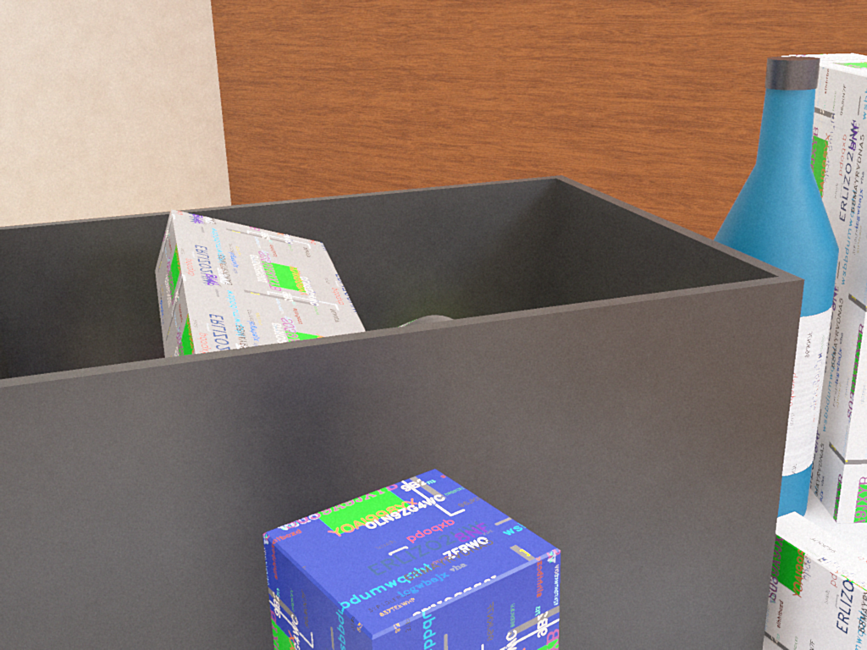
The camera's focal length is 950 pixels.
In terms of distance to the camera, which is greater: the point at (378, 427) or the point at (801, 635)?

The point at (801, 635).

Give me the range from the camera to the point at (706, 247).

48.8 cm.

The point at (742, 104) or the point at (154, 581): which one is nearer the camera?

The point at (154, 581).

How far off is the point at (102, 250) from whoever took this picture?

57.8 cm.

What's the distance between the point at (102, 250) and the point at (378, 427)?

27.5 cm.

For this image, determine the depth of the point at (601, 441).

42.5 cm.

How far do you reckon the point at (154, 581) is from the point at (706, 247)?

30.8 cm.

